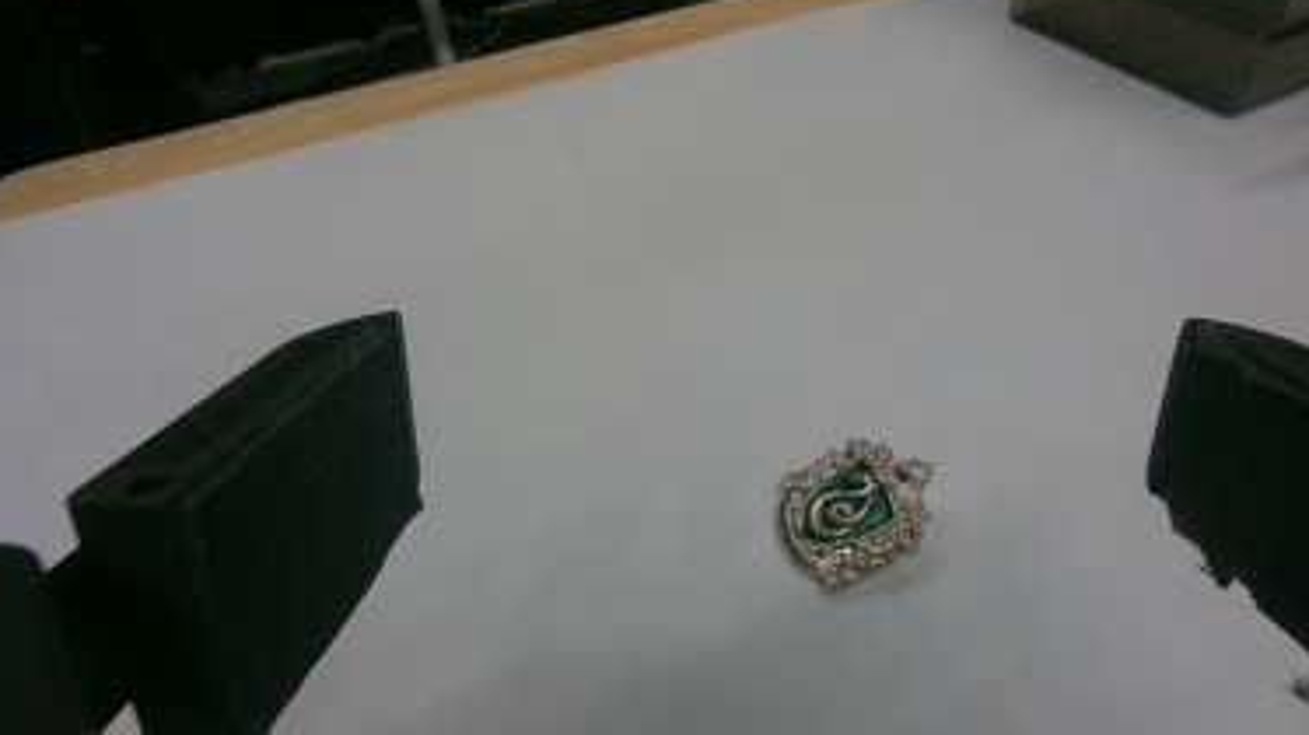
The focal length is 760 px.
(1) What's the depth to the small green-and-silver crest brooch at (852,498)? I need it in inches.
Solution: 7.5 inches.
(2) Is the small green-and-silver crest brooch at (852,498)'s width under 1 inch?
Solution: No.
